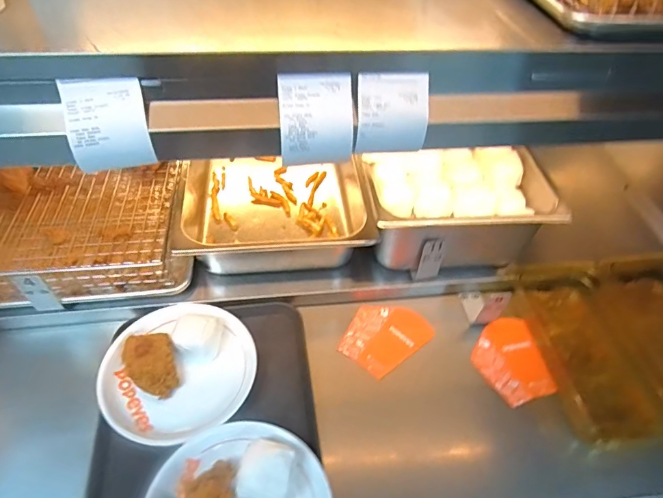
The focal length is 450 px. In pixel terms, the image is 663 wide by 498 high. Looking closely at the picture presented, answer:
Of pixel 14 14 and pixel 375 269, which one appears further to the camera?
pixel 375 269

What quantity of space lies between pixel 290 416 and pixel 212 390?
12.4cm

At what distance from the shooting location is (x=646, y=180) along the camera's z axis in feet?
3.160

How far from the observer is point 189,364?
688 mm

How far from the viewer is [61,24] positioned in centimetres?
93.2

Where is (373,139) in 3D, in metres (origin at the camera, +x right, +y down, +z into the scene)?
(0.047, -0.122, 0.504)

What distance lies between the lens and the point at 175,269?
759 millimetres

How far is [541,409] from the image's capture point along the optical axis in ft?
2.454

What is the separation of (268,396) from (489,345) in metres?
0.373

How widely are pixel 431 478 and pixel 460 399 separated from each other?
6.83 inches

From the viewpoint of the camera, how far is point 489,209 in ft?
2.532

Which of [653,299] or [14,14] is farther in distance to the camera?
[653,299]

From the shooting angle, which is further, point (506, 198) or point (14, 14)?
point (506, 198)

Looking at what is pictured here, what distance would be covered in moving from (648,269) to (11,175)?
1196 mm

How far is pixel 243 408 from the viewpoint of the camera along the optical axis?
0.651 metres

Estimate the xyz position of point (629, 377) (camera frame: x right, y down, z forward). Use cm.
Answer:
(47.2, 20.4, 71.5)

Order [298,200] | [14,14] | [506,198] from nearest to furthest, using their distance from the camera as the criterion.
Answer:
[14,14] → [506,198] → [298,200]

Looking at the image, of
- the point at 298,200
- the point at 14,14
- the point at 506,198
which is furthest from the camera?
the point at 298,200

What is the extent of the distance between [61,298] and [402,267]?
551 mm

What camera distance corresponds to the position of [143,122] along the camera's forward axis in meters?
0.464

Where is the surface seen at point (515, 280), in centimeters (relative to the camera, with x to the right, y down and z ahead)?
(31.9, 5.4, 78.3)

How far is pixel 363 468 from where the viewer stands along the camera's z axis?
945 millimetres

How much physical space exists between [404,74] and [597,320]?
56.9 cm
